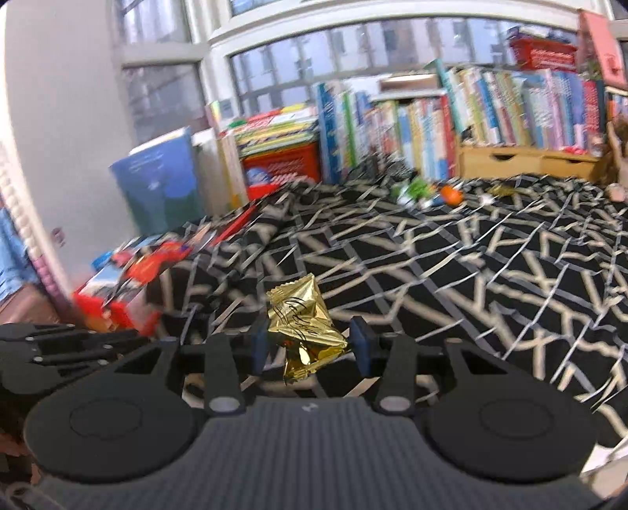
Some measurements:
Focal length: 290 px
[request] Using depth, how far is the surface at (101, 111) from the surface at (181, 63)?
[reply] 410 mm
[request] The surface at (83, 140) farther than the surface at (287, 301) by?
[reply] 318 mm
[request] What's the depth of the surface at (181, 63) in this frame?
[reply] 762 mm
